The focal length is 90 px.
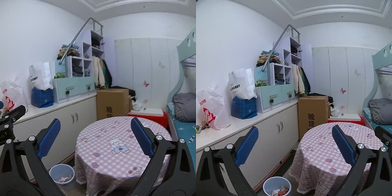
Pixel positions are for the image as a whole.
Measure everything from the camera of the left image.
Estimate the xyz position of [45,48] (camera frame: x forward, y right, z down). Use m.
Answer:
(1.074, -0.790, -0.733)

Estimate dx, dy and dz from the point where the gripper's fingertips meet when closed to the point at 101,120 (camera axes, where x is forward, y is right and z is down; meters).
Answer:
(0.607, 0.033, 0.150)

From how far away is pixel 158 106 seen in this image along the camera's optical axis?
63.79 inches

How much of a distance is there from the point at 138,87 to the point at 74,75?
127.1cm

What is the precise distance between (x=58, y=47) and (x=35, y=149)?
1.608 metres

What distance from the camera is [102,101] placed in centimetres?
143.9

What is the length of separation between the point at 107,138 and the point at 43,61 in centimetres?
127.5

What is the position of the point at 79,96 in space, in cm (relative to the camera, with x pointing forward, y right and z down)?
(130.9, -26.3, -2.0)

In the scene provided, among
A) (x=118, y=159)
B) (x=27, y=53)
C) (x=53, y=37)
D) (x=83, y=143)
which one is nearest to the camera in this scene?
(x=118, y=159)

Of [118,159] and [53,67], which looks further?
[53,67]

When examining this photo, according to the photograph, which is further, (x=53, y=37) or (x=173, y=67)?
(x=173, y=67)

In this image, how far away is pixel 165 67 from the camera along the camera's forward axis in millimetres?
1383

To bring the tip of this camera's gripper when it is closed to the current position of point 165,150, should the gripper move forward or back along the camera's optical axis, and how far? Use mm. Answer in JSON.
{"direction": "back", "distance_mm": 79}

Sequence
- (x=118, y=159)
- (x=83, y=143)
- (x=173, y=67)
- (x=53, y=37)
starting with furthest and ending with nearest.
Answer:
(x=173, y=67)
(x=53, y=37)
(x=83, y=143)
(x=118, y=159)

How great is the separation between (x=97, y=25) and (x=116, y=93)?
5.956ft

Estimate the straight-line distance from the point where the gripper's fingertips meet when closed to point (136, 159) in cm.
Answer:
34.5

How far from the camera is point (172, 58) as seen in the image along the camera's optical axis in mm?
1255

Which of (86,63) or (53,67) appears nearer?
(53,67)

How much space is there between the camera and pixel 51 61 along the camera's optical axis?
1217 millimetres

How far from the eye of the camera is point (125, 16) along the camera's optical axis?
57.85 inches

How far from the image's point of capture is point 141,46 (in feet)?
4.997

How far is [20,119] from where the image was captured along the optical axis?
54.3 cm

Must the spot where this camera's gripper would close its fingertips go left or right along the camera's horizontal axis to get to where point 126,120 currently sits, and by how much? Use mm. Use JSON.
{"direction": "right", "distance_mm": 225}

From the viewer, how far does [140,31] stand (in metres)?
1.442

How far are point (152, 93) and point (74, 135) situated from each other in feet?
5.244

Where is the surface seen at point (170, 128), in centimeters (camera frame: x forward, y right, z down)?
(103.1, 109.5, 48.6)

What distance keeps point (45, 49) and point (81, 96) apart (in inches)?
36.02
